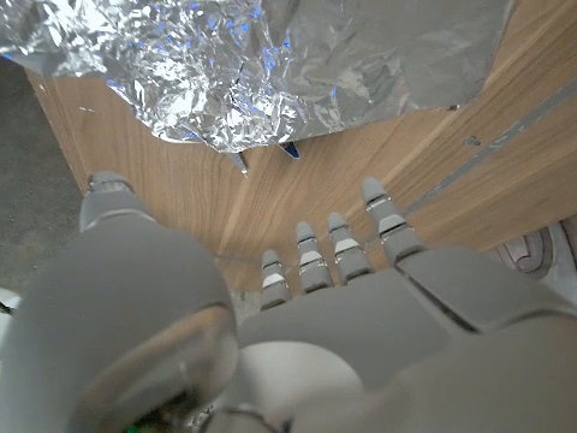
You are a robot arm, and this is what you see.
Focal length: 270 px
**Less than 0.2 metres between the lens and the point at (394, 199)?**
Nope.

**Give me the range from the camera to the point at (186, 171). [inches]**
13.4 inches or so.

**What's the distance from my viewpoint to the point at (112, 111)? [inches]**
10.4 inches.

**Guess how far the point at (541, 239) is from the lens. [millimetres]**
493 millimetres or so.

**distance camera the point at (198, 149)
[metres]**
Roughly 0.310 metres.

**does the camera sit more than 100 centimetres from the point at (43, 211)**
Nope.

